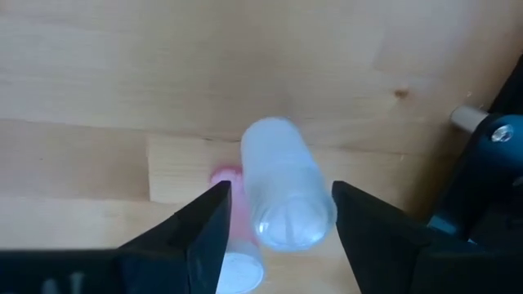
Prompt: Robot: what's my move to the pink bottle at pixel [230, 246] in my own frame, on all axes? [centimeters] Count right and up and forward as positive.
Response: [-2.2, -1.3, -1.8]

